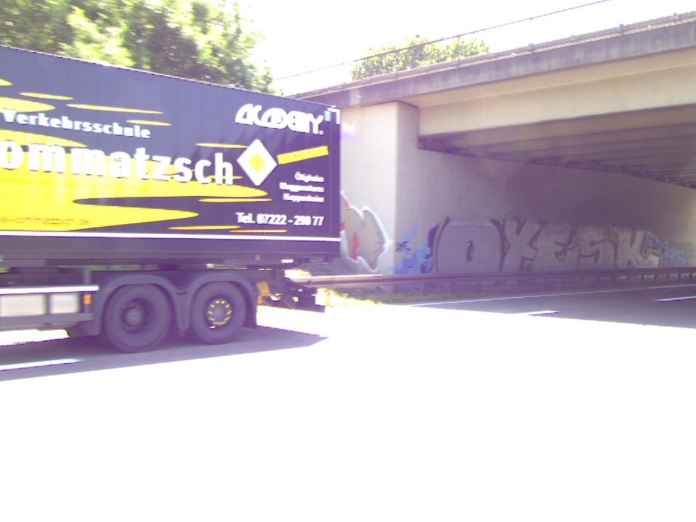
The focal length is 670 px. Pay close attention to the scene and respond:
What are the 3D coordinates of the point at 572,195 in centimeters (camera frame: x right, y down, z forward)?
(971, -275, 2949)

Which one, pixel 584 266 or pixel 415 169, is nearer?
pixel 415 169

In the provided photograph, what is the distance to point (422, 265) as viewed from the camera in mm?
23295

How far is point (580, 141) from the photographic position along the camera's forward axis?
25.0 meters

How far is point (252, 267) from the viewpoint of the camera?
42.1 ft

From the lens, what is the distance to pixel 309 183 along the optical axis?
1140cm

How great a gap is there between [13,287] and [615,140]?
2391cm

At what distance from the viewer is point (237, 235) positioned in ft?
34.8

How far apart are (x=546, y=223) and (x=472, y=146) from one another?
456cm

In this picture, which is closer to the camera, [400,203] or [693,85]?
[693,85]

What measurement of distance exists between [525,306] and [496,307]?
2.65 ft

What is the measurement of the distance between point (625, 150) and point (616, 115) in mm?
9489

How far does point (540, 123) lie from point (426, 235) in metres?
5.26

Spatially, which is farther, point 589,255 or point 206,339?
point 589,255

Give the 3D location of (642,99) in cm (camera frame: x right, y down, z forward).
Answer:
(771, -408, 1780)

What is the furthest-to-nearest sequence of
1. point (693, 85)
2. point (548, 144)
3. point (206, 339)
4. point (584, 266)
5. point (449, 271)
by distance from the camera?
point (584, 266), point (548, 144), point (449, 271), point (693, 85), point (206, 339)

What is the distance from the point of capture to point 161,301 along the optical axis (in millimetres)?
10166

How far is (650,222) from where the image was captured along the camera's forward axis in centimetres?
3442

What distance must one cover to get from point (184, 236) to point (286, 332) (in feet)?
9.03

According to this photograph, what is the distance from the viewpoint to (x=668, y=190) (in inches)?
1406

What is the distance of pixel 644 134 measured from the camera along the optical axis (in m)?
23.7

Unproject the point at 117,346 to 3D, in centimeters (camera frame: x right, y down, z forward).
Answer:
(-349, 124, 1013)

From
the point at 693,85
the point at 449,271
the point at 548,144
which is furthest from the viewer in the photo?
the point at 548,144
